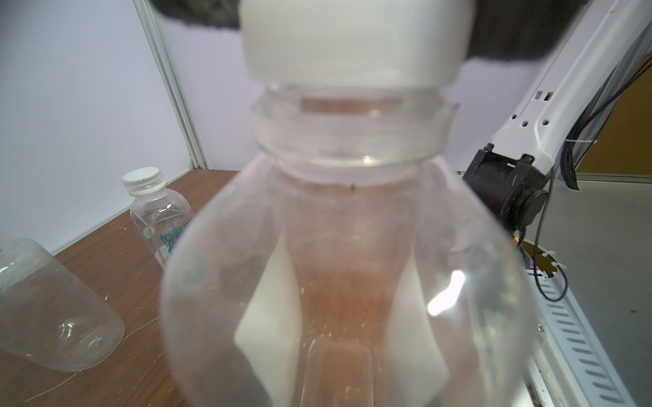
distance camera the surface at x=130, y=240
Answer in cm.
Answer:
44.2 cm
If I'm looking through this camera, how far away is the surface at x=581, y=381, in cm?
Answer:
23.2 cm
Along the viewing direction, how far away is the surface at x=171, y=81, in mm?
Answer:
585 mm
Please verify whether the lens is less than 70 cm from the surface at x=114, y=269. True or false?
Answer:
true
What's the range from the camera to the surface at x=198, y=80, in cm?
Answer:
58.4 cm
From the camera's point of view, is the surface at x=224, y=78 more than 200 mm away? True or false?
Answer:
true
